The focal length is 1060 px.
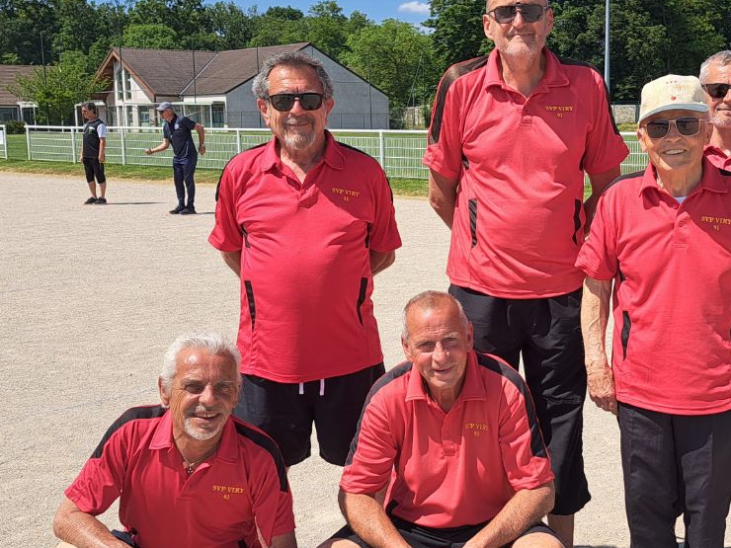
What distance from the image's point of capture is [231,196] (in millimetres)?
4009

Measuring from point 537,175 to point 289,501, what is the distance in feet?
4.47

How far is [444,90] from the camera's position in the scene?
3890 millimetres

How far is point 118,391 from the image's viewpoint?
683 centimetres

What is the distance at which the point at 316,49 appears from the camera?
80.8 meters

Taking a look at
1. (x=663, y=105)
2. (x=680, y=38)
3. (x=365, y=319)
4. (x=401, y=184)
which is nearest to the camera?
(x=663, y=105)

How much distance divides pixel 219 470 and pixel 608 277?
136 cm

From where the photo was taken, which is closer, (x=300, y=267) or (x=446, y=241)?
(x=300, y=267)

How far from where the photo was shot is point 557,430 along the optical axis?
147 inches

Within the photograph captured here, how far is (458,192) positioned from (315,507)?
1705 millimetres

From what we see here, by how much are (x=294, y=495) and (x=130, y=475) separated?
1.85m

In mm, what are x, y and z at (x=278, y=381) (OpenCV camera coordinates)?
(-302, 380, 3801)

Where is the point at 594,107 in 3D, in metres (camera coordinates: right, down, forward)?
(0.81, -0.59, 3.71)

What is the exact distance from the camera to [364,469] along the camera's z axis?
3347mm

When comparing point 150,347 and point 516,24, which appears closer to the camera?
point 516,24

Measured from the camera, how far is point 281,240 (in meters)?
3.78

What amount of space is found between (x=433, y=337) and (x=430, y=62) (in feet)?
247

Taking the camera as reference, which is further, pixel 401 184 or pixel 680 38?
pixel 680 38

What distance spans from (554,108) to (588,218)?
1.41 feet

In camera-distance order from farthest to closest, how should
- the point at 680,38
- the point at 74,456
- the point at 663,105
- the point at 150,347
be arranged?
1. the point at 680,38
2. the point at 150,347
3. the point at 74,456
4. the point at 663,105

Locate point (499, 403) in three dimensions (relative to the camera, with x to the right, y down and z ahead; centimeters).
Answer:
(42, 40, 329)

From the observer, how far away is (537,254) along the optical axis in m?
3.62

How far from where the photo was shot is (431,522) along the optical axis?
132 inches
